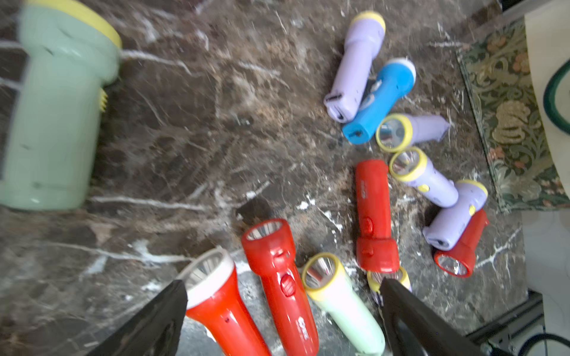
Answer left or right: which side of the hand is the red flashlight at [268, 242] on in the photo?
left

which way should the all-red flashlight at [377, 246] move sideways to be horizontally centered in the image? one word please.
left

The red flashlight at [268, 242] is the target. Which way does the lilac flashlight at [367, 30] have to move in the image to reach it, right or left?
left

